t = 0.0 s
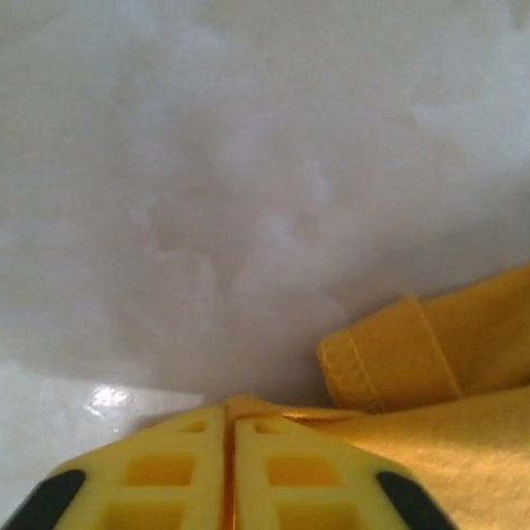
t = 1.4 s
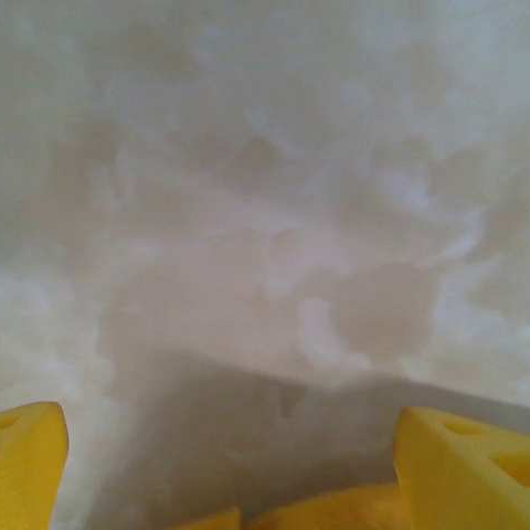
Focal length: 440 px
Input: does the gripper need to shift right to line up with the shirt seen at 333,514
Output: yes
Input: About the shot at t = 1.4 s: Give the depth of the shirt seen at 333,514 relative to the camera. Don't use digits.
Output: fourteen centimetres
